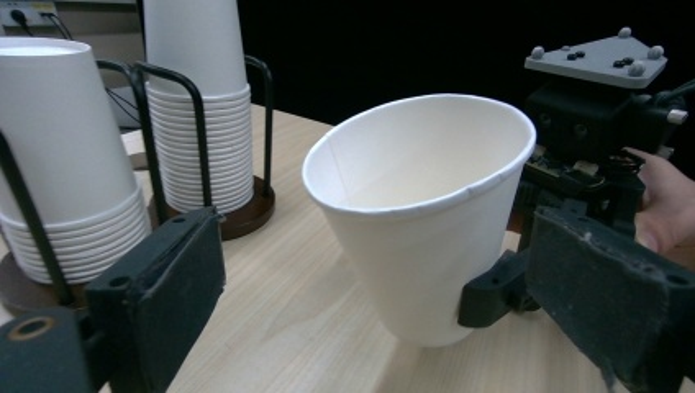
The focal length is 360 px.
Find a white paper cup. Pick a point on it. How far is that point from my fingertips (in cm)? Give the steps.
Where the fingertips would meet: pixel (377, 220), depth ≈ 11.4 cm
White paper cup: pixel (412, 172), depth ≈ 16.6 cm
Ahead = object depth − fingertip depth = 16.6 − 11.4 = 5.2 cm
Right of the fingertips ≈ 2.0 cm
Down from the fingertips ≈ -1.9 cm
Distance = √(ahead² + right² + down²) = √(5.2² + 2.0² + (-1.9)²) = 5.9 cm
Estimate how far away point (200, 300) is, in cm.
7.9
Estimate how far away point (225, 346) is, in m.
0.206
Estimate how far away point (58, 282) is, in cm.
19.4
